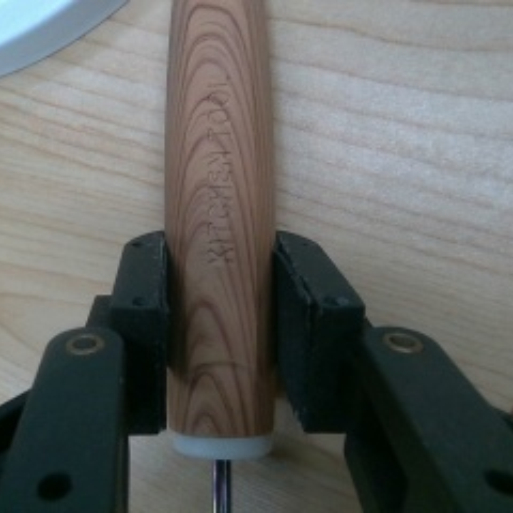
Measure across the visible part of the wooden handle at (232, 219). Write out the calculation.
Real size ≈ 2.1 cm
Opposite edges: (165, 219), (272, 219)
Apparent size = 272 - 165 = 107 px
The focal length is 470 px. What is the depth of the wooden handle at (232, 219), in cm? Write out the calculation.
Depth = focal length * real size / apparent size = 470 * 2.1 / 107 = 9.2 cm
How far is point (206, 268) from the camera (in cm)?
8.6
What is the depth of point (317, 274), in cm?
7.8
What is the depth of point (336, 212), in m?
0.107
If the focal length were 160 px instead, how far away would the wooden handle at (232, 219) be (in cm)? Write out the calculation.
Depth = focal length * real size / apparent size = 160 * 2.1 / 107 = 3.1 cm
